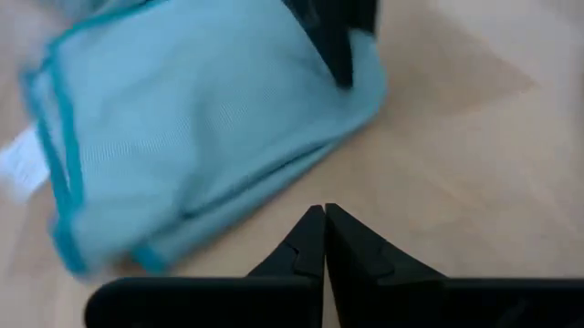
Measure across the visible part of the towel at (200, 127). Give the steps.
Actual span ~ 19.5 cm
Edges: (46, 157), (385, 93)
Apparent span = sqrt((385 - 46)**2 + (157 - 93)**2) = 345 px
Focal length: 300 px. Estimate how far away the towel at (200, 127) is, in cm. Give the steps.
Distance = focal length * actual span / apparent span = 300 * 19.5 / 345 = 17.0 cm
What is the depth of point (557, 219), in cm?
10.5
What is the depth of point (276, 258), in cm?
6.5
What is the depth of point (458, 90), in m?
0.15
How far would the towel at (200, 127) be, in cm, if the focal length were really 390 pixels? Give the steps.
Distance = focal length * actual span / apparent span = 390 * 19.5 / 345 = 22.0 cm
